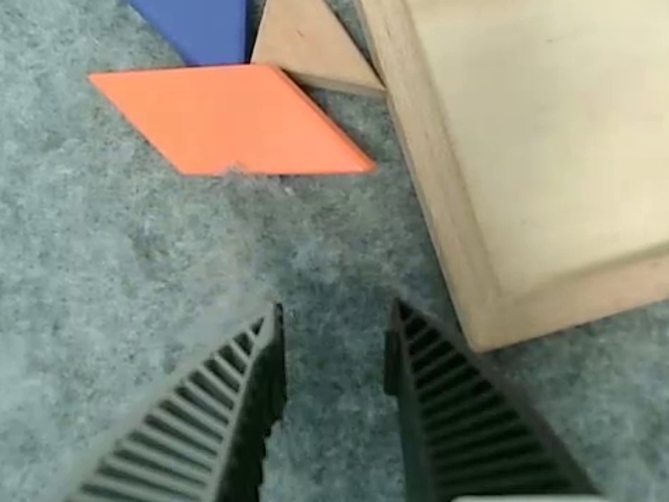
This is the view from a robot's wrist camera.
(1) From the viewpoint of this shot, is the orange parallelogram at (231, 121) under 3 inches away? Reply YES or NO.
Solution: NO.
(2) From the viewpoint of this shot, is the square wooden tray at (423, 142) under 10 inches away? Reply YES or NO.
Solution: YES.
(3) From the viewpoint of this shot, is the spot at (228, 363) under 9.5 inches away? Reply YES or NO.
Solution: YES.
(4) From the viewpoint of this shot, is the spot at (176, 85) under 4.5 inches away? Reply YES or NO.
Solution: NO.
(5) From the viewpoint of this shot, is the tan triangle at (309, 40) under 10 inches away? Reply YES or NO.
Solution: YES.
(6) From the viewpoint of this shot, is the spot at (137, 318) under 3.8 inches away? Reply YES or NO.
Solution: NO.
